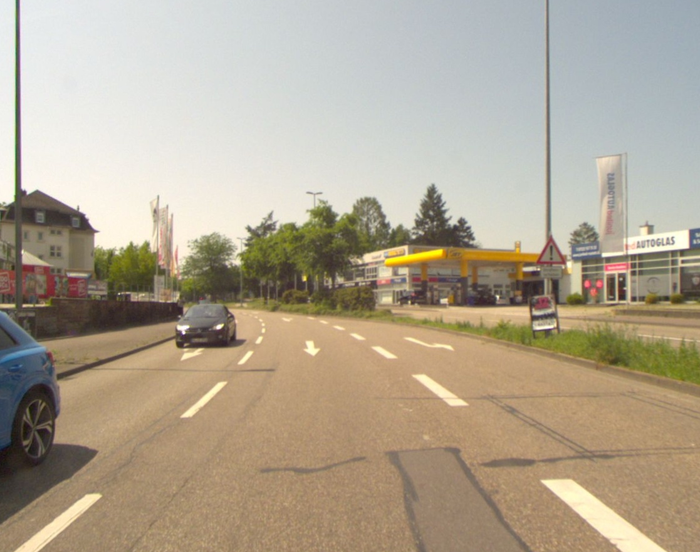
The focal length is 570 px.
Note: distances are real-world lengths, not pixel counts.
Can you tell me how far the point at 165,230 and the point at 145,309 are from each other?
37.4 feet

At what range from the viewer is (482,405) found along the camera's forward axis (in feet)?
27.3

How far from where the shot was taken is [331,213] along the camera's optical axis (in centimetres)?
4275

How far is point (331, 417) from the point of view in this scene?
775 cm

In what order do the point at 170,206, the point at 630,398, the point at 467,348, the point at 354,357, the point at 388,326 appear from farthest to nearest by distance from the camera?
the point at 170,206 > the point at 388,326 > the point at 467,348 > the point at 354,357 > the point at 630,398

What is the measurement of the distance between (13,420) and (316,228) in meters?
37.8

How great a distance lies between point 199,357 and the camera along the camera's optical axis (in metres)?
16.0

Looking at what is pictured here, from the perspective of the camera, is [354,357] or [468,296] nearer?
[354,357]

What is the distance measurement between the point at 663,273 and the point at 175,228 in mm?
34716

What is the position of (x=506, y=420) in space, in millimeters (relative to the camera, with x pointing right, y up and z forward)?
(1982, -1859, 7208)

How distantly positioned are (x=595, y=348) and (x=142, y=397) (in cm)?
877

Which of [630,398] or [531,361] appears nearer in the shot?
[630,398]

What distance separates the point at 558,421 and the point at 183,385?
23.0 ft

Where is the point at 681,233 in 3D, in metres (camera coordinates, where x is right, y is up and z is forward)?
(20.87, 2.57, 36.38)

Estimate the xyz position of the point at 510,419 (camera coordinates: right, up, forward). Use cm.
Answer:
(207, -187, 733)

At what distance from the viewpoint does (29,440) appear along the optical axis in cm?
534

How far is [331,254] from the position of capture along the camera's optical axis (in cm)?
4109

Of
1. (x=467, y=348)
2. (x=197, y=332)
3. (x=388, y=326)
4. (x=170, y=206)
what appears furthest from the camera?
(x=170, y=206)

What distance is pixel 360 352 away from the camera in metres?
16.2

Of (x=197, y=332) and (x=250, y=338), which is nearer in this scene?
(x=197, y=332)

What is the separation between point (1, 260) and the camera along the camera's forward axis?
46503 mm

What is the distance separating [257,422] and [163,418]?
1.42 meters

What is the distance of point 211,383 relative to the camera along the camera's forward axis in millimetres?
11056
